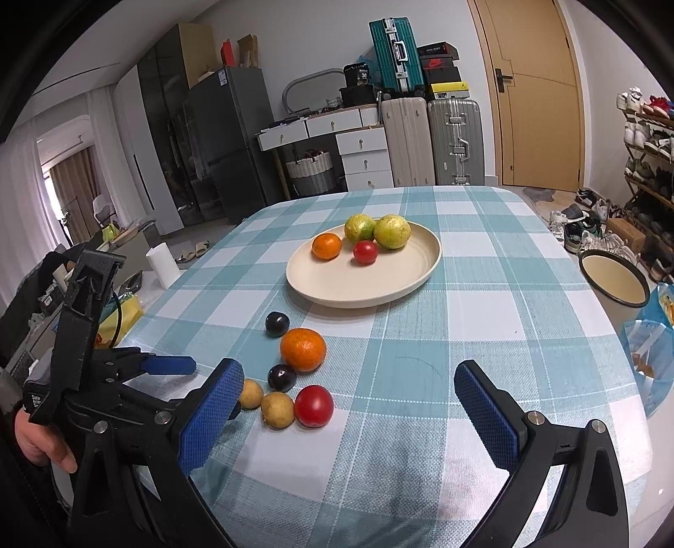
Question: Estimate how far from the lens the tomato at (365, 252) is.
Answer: 323 millimeters

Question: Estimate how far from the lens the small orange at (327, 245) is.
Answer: 350 millimeters

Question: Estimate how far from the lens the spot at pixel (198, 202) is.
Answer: 2312 millimeters

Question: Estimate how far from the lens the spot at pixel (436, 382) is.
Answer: 187 millimeters

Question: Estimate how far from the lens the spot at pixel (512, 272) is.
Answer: 270 millimeters

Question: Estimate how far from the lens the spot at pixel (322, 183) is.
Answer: 1825 millimeters

